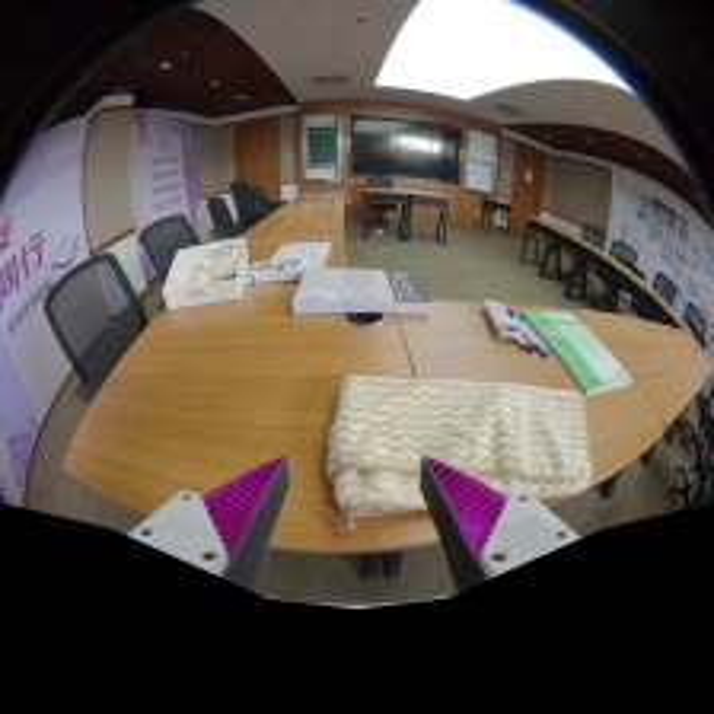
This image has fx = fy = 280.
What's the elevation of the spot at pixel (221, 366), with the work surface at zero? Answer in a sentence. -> The spot at pixel (221, 366) is 0.0 inches above the work surface.
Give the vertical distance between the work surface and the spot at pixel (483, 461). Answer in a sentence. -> Relative to the work surface, the height of the spot at pixel (483, 461) is 1.2 inches.
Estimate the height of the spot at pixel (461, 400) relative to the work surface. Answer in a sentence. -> Relative to the work surface, the height of the spot at pixel (461, 400) is 1.0 inches.
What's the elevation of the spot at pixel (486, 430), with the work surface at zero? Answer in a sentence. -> The spot at pixel (486, 430) is 1.3 inches above the work surface.
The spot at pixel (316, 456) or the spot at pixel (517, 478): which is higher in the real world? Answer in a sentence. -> The one that's higher is the spot at pixel (517, 478).
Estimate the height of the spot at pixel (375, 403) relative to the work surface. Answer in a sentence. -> The spot at pixel (375, 403) is 1.1 inches above the work surface.
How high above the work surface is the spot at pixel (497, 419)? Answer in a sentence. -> Measured up from the work surface, the spot at pixel (497, 419) is at 1.3 inches.
